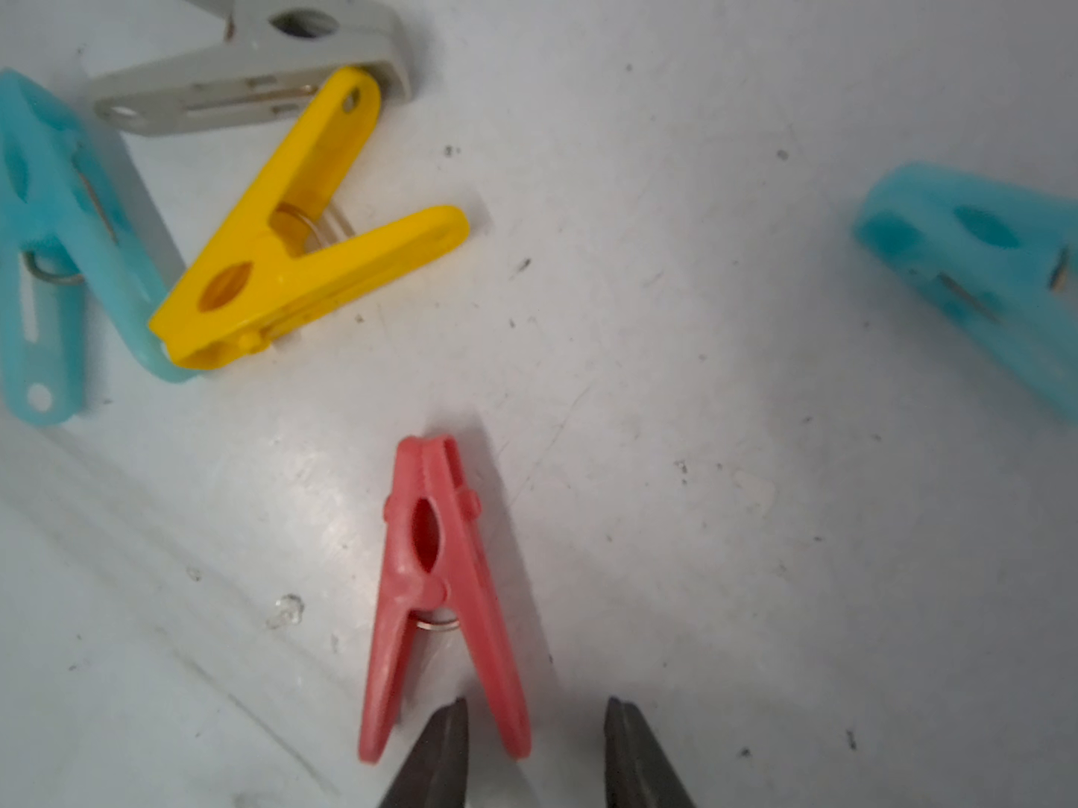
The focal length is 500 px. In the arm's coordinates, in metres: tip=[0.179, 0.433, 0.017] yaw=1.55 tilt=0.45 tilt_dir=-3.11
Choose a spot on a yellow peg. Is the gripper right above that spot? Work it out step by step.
Yellow peg: pixel (259, 287)
Going straight down, the gripper lands at: (544, 728)
Offset right in the picture ≈ -0.051 m
Offset up in the picture ≈ 0.076 m
Picture right, in the arm's axes = (cos(yaw), sin(yaw)) = (cos(1.55), sin(1.55)) = (0.021, 1.000)
Picture up, in the arm's axes = (-sin(yaw), cos(yaw)) = (-1.000, 0.021)
Move = offset right × picture right + offset up × picture up = -0.051 × (0.021, 1.000) + 0.076 × (-1.000, 0.021) = (-0.077, -0.049) m
New position = tip + move = (0.179, 0.433) + (-0.077, -0.049) = (0.102, 0.384) m
Distance to move = √((-0.077)² + (-0.049)²) = 0.091 m
Lined up (within 0.02 m)? 0.091 ≥ 0.02, so no
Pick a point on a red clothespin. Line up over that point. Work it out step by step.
Red clothespin: pixel (432, 566)
Going straight down, the gripper lands at: (544, 728)
Offset right in the picture ≈ -0.021 m
Offset up in the picture ≈ 0.030 m
Picture right, in the arm's axes = (cos(yaw), sin(yaw)) = (cos(1.55), sin(1.55)) = (0.021, 1.000)
Picture up, in the arm's axes = (-sin(yaw), cos(yaw)) = (-1.000, 0.021)
Move = offset right × picture right + offset up × picture up = -0.021 × (0.021, 1.000) + 0.030 × (-1.000, 0.021) = (-0.030, -0.020) m
New position = tip + move = (0.179, 0.433) + (-0.030, -0.020) = (0.149, 0.413) m
Distance to move = √((-0.030)² + (-0.020)²) = 0.036 m
Lined up to begin with (within 0.02 m)? 0.036 ≥ 0.02, so no
